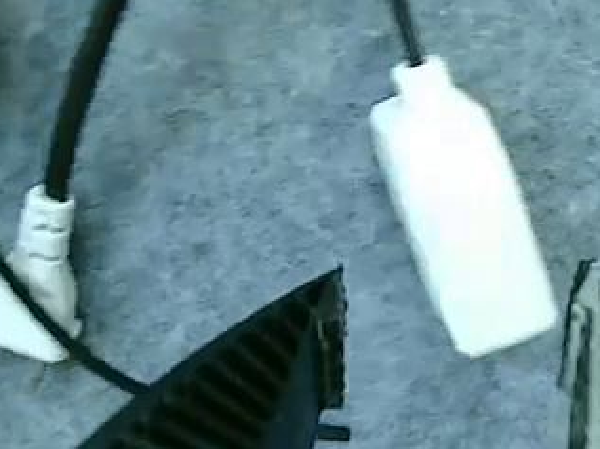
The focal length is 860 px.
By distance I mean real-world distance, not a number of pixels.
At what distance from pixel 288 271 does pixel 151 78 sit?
52 mm

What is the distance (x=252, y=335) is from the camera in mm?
115

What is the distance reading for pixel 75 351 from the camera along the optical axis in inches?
7.79

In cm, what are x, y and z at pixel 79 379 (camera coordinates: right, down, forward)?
(-5.2, 3.6, 21.2)

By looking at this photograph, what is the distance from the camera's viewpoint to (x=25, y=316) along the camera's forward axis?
195 millimetres

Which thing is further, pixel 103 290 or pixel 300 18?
pixel 103 290

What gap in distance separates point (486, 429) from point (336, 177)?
74 millimetres

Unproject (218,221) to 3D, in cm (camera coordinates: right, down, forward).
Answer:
(-1.8, -0.1, 19.2)

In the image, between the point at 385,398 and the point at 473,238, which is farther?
the point at 385,398

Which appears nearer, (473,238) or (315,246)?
(473,238)

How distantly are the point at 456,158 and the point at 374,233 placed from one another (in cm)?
3.6

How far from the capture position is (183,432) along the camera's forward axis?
98 mm

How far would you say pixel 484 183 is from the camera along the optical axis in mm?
158

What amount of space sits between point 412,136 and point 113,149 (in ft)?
0.217

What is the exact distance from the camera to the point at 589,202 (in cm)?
18.1

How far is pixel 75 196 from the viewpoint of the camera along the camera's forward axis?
192mm

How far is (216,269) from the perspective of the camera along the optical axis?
7.73 inches
